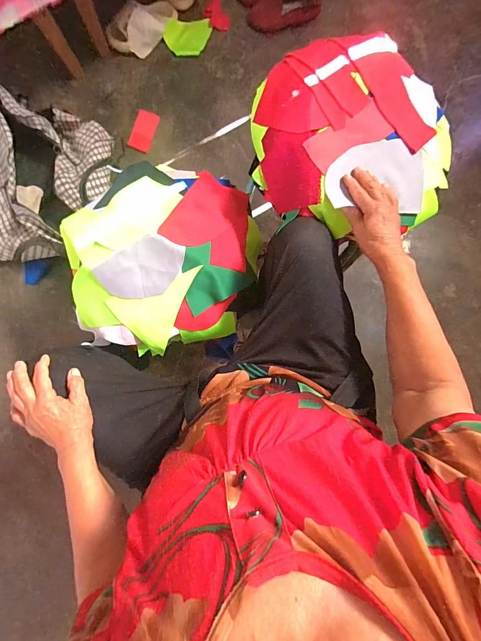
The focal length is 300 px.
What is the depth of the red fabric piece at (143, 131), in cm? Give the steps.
Edges: (150, 111), (136, 150)
Actual span ≈ 13.2 cm
Span in pixels = sqrt((150 - 136)^2 + (150 - 111)^2) = 41 px
Distance = focal length * actual span / span in pixels = 300 * 13.2 / 41 = 96.6 cm
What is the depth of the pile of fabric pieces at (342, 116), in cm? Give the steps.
Edges: (345, 35), (345, 236)
Actual span ≈ 35.1 cm
Span in pixels = 236 - 35 = 201 px
Distance = focal length * actual span / span in pixels = 300 * 35.1 / 201 = 52.4 cm
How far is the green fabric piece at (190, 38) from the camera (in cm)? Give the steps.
Edges: (162, 36), (210, 36)
Actual span ≈ 15.6 cm
Span in pixels = 210 - 162 = 48 px
Distance = focal length * actual span / span in pixels = 300 * 15.6 / 48 = 97.5 cm
